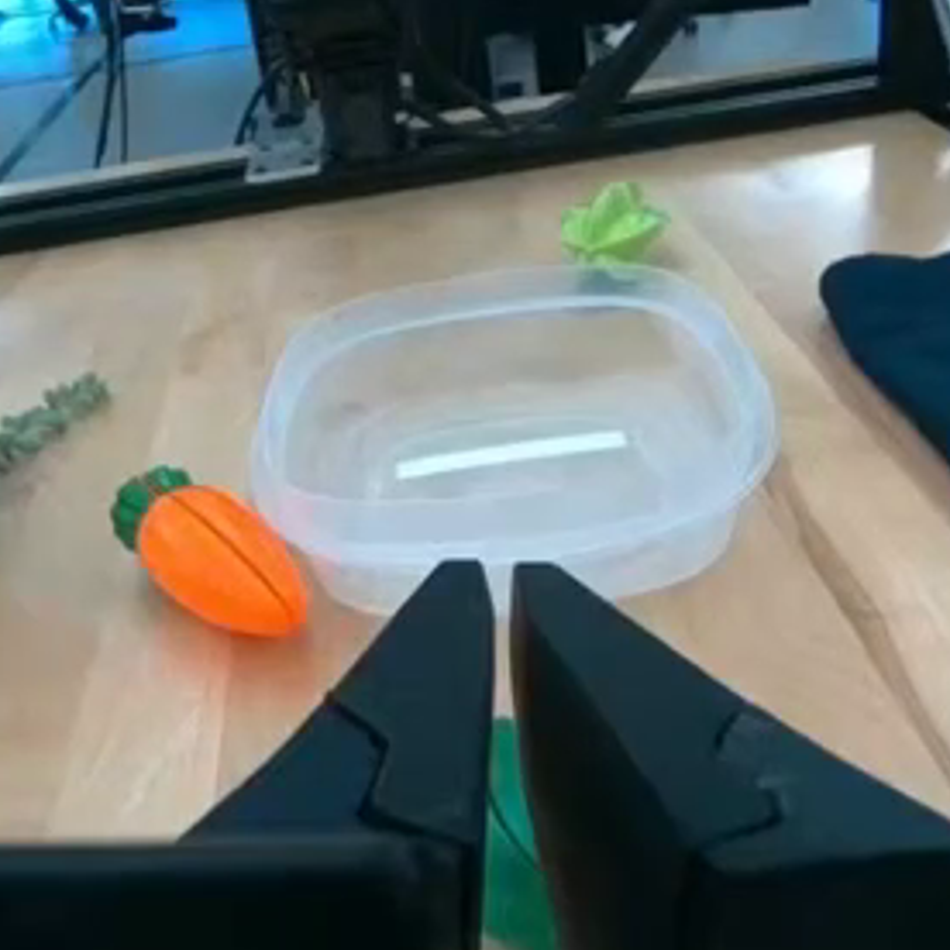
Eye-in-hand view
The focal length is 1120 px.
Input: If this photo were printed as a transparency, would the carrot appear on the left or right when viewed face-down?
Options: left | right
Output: right
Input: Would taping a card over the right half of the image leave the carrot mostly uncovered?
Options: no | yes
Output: yes
